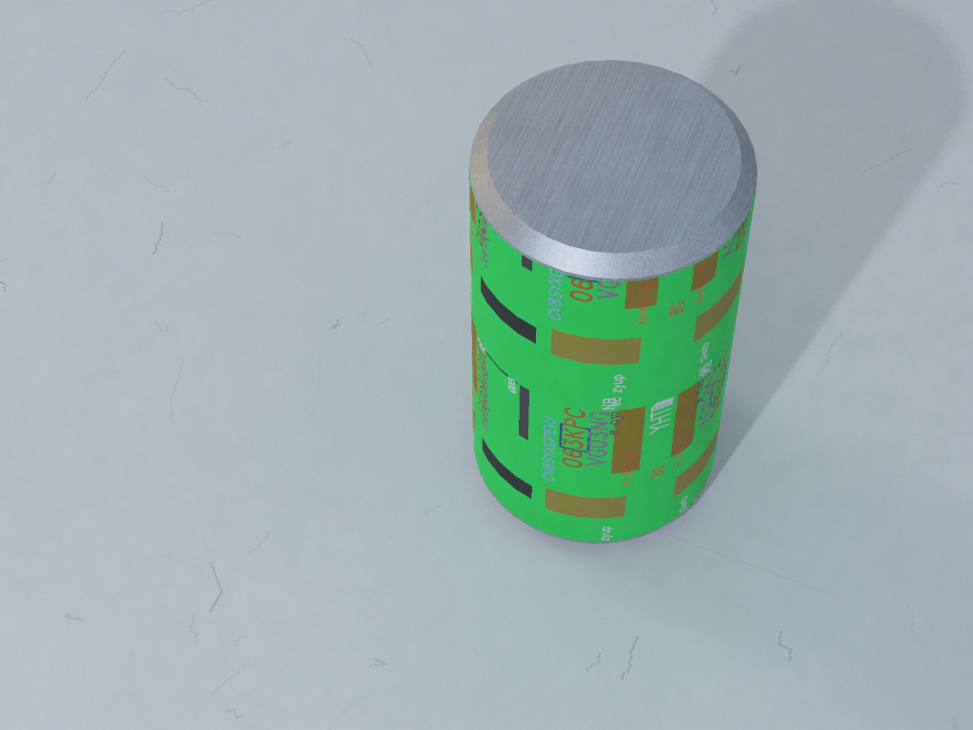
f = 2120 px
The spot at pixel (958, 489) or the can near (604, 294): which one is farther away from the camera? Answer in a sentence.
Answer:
Of the spot at pixel (958, 489) and the can near (604, 294), the one with the larger depth is the spot at pixel (958, 489).
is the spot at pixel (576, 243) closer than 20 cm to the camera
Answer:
Nope
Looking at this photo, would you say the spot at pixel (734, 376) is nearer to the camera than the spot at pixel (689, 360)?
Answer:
Nope
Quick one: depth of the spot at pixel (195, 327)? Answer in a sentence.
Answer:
The spot at pixel (195, 327) has a depth from the camera of 60.7 cm.
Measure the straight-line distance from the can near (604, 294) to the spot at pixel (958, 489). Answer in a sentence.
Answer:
Measured point to point, the can near (604, 294) and the spot at pixel (958, 489) are 15.2 cm apart.
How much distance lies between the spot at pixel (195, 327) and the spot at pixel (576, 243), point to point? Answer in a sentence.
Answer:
The Euclidean distance from the spot at pixel (195, 327) to the spot at pixel (576, 243) measures 17.4 cm.
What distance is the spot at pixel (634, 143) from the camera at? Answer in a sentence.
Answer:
From the viewpoint of this photo, the spot at pixel (634, 143) is 48.5 cm away.
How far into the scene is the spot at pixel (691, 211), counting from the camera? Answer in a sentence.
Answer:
The distance from the camera to the spot at pixel (691, 211) is 47.3 cm.
